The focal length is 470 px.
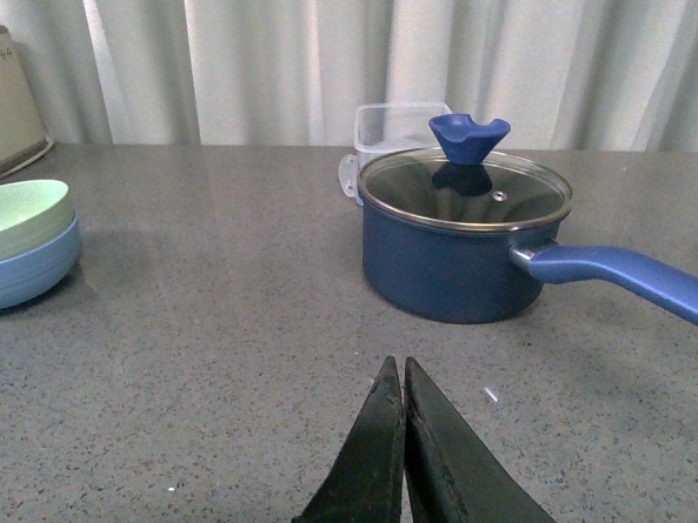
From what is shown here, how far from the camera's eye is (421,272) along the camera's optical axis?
1.149ft

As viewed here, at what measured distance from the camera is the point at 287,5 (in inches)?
26.60

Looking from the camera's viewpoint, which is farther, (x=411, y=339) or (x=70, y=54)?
(x=70, y=54)

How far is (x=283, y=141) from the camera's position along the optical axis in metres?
0.788

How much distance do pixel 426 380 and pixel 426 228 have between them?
243mm

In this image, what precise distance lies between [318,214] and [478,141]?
24.4 centimetres

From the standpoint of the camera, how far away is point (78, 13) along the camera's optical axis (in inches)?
27.22

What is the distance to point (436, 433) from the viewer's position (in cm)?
7.5

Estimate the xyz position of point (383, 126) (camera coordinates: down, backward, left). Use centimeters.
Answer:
(-21.8, -75.6, -5.5)

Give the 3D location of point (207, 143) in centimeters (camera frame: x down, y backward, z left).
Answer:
(-19.6, -78.2, 23.6)

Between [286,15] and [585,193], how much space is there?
0.489 metres

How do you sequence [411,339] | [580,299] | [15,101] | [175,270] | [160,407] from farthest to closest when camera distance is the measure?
1. [15,101]
2. [175,270]
3. [580,299]
4. [411,339]
5. [160,407]

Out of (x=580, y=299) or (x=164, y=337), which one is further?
(x=580, y=299)

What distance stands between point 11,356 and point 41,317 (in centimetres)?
4.6

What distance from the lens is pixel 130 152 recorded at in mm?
761

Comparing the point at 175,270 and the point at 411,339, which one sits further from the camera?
the point at 175,270

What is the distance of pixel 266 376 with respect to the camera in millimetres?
320

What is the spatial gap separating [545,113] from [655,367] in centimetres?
51.7

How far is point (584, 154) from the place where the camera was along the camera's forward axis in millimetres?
754

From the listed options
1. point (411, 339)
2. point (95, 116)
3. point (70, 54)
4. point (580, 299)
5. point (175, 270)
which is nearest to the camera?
point (411, 339)

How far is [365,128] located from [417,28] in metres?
0.164

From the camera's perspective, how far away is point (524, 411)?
29.4 centimetres

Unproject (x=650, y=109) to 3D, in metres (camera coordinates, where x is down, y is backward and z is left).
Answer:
(-0.239, -0.731, -0.473)
